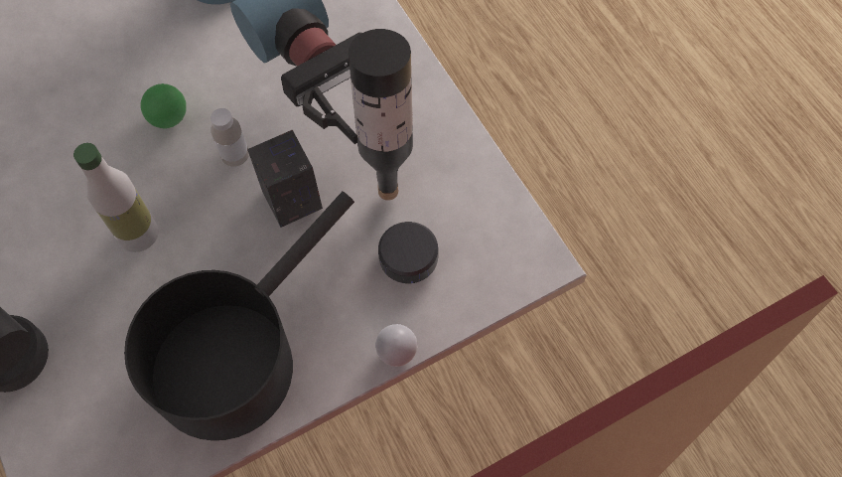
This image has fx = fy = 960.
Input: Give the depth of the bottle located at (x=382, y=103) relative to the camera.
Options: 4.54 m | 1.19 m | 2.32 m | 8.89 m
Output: 1.19 m
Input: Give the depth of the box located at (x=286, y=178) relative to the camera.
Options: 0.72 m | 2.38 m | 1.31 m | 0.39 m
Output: 1.31 m
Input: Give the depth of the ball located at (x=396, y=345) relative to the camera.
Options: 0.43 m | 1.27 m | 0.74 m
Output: 1.27 m
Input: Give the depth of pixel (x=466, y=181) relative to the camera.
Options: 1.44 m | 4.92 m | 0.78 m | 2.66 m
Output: 1.44 m
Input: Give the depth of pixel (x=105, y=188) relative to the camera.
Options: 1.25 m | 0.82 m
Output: 1.25 m
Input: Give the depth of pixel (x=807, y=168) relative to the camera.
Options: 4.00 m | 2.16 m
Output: 2.16 m
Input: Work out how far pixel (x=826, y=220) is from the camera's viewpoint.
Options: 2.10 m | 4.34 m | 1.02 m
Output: 2.10 m
